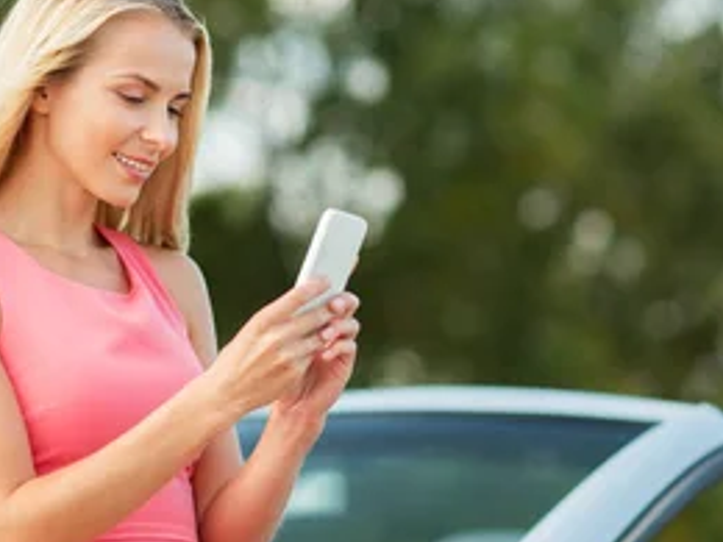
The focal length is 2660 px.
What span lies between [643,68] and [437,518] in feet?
93.1

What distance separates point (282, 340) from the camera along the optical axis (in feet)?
8.01

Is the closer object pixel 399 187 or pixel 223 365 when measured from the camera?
pixel 223 365

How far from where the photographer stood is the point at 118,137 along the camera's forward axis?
8.78 ft

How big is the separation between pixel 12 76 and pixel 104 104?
102 millimetres

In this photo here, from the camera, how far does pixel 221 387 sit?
2430 millimetres

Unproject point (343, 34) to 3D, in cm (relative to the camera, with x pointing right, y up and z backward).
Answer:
(-15, 191, -2148)

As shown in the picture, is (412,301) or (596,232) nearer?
(412,301)

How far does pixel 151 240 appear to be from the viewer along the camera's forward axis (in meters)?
2.92

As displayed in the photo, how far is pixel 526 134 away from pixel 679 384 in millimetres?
17618

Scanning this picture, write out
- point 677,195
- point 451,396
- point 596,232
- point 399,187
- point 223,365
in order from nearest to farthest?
1. point 223,365
2. point 451,396
3. point 399,187
4. point 677,195
5. point 596,232

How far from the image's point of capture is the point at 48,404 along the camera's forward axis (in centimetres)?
259

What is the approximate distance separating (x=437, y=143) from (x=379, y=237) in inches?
40.7

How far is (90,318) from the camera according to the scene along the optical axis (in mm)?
2656

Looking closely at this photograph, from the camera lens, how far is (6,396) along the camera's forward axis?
256 cm

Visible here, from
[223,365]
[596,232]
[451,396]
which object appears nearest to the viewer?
[223,365]

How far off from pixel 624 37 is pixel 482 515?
20.1 meters

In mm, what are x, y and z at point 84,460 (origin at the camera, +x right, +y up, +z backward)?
(-261, -179, -2498)

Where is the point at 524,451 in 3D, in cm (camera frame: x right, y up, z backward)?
(26, -29, -429)

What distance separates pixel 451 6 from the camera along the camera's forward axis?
70.6 ft

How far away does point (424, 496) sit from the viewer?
459 cm

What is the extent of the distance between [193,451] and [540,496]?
1779 millimetres

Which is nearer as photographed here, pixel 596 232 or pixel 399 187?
pixel 399 187
